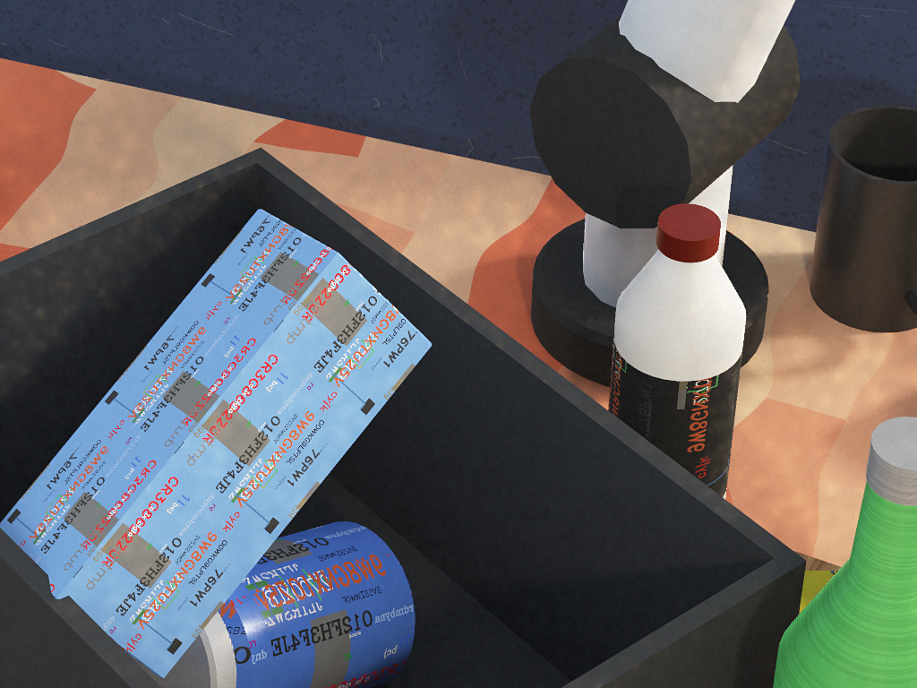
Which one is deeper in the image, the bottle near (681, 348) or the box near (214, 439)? bottle
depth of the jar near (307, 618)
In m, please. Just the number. 1.21
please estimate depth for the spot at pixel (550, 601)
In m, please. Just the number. 1.29
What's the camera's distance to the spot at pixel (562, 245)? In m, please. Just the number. 1.52
